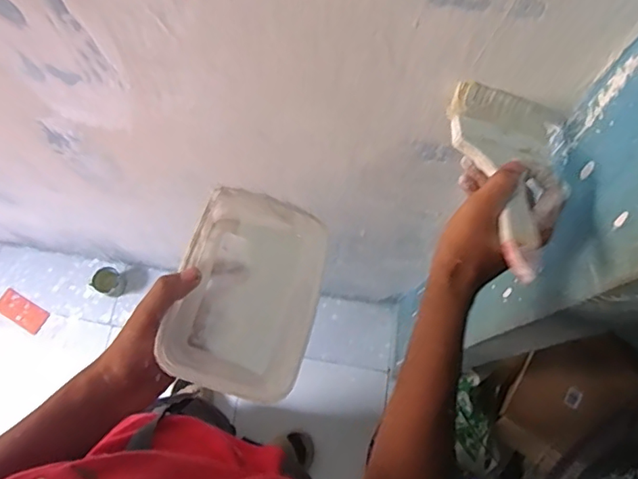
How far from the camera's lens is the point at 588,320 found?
19.00 inches

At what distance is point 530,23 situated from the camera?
394 mm

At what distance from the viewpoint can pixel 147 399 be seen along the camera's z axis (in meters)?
0.43

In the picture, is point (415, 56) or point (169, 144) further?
point (169, 144)

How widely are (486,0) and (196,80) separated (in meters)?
0.30

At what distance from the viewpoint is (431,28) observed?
16.60 inches

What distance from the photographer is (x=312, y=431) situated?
4.687ft

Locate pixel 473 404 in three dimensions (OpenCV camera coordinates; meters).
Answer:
(0.358, 0.382, 1.233)

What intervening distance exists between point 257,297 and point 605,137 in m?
0.33

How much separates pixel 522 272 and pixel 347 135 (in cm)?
28.4

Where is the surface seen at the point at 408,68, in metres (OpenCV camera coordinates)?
(0.082, -0.157, 0.473)

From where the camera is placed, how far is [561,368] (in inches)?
48.83

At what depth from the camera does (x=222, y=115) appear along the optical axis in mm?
609

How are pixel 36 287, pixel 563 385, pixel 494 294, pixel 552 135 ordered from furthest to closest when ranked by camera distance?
pixel 36 287
pixel 563 385
pixel 494 294
pixel 552 135

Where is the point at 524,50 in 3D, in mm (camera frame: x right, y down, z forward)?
(170, -157, 432)

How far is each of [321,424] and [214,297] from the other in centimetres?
106.4

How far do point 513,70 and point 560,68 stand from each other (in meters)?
0.04

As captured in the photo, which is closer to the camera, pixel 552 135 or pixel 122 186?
pixel 552 135

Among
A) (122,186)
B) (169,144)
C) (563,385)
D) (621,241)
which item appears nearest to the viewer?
(621,241)

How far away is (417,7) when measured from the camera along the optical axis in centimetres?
40.0

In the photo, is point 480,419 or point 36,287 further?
point 36,287

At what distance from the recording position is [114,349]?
15.95 inches

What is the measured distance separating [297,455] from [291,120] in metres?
1.02
